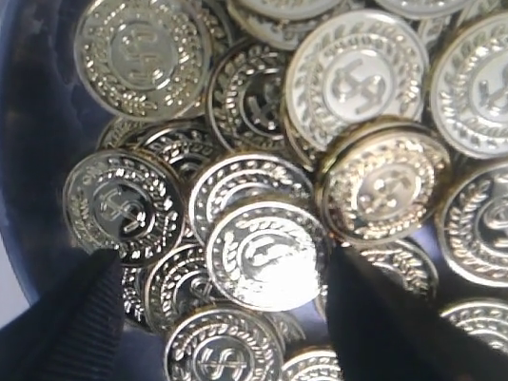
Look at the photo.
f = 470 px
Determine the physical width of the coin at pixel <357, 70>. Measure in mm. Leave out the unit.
34
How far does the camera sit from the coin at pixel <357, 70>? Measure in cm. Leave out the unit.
10.9
